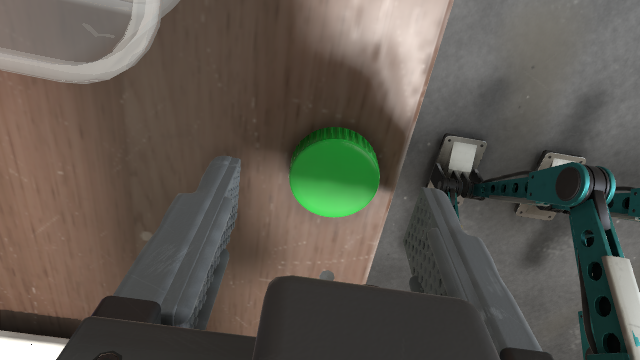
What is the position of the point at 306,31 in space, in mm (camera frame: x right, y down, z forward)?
(-5, -59, 153)

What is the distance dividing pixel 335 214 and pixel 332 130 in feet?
0.128

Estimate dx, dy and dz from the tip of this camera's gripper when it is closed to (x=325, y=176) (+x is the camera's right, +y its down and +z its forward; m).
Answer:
(0.000, -0.010, 0.012)

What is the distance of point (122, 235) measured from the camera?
0.206m

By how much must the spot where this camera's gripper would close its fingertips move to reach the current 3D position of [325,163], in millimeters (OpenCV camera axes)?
(0, -16, 9)

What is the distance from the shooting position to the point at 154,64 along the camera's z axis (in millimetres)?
161

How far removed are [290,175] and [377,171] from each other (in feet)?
0.125

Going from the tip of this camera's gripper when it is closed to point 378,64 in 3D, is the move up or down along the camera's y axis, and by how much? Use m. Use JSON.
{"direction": "up", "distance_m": 0.056}

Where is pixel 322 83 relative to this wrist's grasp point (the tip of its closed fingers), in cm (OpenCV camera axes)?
(-0.2, -5.0, 0.5)

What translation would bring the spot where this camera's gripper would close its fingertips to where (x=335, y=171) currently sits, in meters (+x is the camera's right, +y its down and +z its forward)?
(0.004, -0.013, 0.010)

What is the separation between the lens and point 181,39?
156 mm

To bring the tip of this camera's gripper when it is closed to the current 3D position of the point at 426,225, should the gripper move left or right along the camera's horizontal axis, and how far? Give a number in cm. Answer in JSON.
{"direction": "right", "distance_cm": 3.6}

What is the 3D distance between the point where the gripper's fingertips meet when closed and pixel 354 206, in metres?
0.024

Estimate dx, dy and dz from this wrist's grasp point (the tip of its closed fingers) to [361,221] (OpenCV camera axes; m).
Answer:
(0.019, 0.012, 0.041)

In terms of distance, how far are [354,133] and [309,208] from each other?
1.57 inches

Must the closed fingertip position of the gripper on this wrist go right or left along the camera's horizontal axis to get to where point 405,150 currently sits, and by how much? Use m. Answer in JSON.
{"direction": "right", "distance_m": 0.037}

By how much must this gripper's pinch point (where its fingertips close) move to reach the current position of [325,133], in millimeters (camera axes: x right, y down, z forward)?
(0, -29, 10)

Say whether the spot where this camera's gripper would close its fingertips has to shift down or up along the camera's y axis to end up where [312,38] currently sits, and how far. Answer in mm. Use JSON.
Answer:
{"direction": "up", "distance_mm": 65}

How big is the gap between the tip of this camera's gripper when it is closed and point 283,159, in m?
0.036

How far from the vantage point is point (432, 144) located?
1.049m
